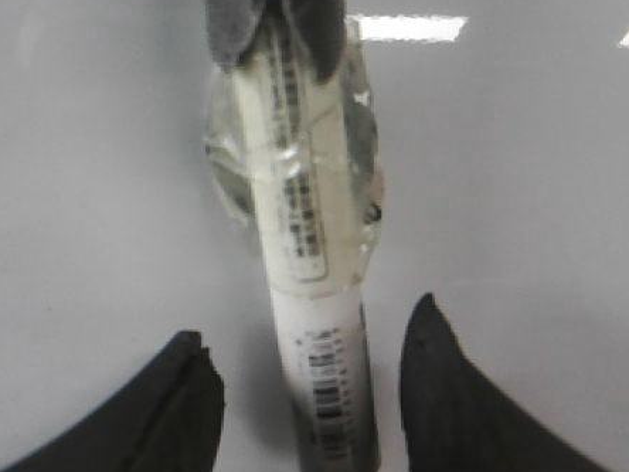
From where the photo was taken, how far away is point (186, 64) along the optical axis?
0.398 ft

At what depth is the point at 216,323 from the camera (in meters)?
0.135

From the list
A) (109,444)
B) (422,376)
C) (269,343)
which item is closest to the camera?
(109,444)

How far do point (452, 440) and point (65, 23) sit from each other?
0.091 meters

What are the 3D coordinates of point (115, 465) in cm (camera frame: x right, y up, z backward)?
(-2.2, -2.5, -7.7)

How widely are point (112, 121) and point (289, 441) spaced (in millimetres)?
73

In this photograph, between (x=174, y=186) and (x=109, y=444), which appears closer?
(x=109, y=444)

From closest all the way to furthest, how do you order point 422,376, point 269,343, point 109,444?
1. point 109,444
2. point 422,376
3. point 269,343

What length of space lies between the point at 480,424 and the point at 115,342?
0.072 meters

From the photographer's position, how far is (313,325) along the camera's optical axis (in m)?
0.113

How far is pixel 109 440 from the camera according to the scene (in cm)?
8.3

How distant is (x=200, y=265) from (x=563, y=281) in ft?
0.251

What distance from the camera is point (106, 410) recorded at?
92 millimetres

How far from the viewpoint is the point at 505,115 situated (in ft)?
0.448

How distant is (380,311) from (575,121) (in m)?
0.055

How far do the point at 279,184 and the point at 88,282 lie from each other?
0.045 metres

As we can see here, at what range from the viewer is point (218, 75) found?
0.106 metres

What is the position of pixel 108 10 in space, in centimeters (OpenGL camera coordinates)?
(-3.5, 3.8, -11.7)

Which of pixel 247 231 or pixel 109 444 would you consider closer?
pixel 109 444

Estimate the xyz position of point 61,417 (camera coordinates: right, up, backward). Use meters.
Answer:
(-0.048, -0.034, -0.133)

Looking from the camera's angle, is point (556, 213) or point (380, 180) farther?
point (556, 213)

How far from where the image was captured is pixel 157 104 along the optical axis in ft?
0.400

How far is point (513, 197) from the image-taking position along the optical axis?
0.141 metres
